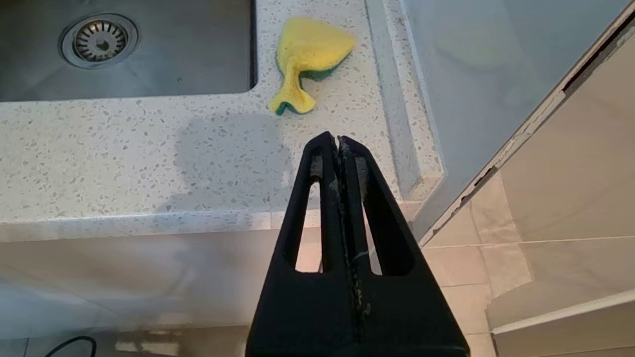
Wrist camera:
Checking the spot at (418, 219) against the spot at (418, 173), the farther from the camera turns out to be the spot at (418, 219).
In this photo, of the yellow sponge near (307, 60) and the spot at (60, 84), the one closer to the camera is the yellow sponge near (307, 60).
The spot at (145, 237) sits 313 mm from the camera.
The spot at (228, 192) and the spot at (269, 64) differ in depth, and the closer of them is the spot at (228, 192).
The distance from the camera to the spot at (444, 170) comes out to 281 mm.
